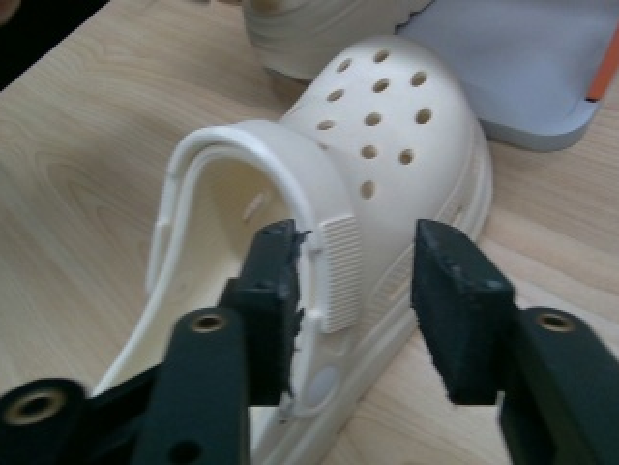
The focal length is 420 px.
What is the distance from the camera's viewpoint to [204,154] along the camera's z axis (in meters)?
0.162

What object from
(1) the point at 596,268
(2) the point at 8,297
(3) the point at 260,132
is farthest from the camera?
(2) the point at 8,297

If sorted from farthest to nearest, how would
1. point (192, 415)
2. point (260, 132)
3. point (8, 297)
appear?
point (8, 297), point (260, 132), point (192, 415)

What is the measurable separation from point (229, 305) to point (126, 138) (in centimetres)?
31.1

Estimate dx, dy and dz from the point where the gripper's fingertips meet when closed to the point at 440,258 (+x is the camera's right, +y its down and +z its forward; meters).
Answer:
(0.014, -0.001, -0.029)

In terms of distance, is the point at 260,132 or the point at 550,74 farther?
the point at 550,74

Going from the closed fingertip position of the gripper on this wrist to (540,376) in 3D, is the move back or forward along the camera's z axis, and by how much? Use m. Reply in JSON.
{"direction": "back", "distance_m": 0.053}

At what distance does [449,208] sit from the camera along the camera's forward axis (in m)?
0.177

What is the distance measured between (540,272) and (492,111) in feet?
0.317

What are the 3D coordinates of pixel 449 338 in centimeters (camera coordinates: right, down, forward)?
(2.7, 2.0, 7.9)

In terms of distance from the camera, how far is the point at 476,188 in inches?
7.68

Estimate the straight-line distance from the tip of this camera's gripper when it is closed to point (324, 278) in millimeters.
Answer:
23

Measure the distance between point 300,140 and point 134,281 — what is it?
171 millimetres

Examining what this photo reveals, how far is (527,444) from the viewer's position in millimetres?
64

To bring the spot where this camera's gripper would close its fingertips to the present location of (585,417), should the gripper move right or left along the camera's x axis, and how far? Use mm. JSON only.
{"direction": "right", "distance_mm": 21}

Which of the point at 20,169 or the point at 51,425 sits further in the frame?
the point at 20,169

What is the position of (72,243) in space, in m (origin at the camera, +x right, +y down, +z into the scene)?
(-0.167, 0.007, 0.300)

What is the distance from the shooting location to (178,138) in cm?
32.3

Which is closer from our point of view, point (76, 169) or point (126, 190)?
point (126, 190)

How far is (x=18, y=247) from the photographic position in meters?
0.316

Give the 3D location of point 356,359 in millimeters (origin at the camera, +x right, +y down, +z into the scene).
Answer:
(19, 50, 165)

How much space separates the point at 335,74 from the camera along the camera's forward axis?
0.675 ft

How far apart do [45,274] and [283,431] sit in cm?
22.9

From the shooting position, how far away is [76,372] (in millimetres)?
243

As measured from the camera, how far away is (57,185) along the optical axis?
34.1 cm

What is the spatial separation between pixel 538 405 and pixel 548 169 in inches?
7.54

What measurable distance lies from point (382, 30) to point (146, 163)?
19.5cm
